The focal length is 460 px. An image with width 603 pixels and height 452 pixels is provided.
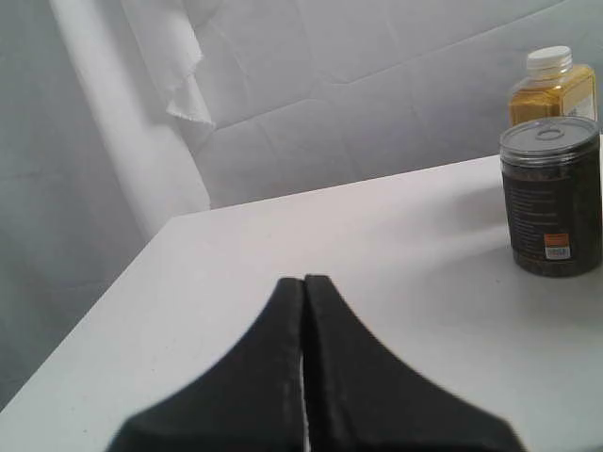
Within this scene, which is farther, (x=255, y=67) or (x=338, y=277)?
(x=255, y=67)

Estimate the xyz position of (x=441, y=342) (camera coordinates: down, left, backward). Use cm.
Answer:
(10.9, -11.2, -37.1)

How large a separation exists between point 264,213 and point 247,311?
0.226 m

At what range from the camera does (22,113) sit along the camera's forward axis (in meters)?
0.790

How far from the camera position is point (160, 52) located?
734 millimetres

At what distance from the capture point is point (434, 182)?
602mm

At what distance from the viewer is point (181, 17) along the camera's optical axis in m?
0.733

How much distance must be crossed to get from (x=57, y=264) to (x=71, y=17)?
49.1 cm

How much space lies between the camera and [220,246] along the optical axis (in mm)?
632

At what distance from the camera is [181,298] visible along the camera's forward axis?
1.775ft

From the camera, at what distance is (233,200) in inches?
35.81

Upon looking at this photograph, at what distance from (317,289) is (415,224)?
1.440 feet

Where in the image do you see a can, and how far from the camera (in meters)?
(551, 199), 0.362 meters

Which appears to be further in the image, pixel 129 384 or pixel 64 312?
pixel 64 312

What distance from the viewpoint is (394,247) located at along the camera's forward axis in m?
0.501

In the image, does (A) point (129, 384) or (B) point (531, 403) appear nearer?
(B) point (531, 403)

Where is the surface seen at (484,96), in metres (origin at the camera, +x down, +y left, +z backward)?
(-0.173, -0.295, -0.744)

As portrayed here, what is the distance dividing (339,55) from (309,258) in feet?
1.236
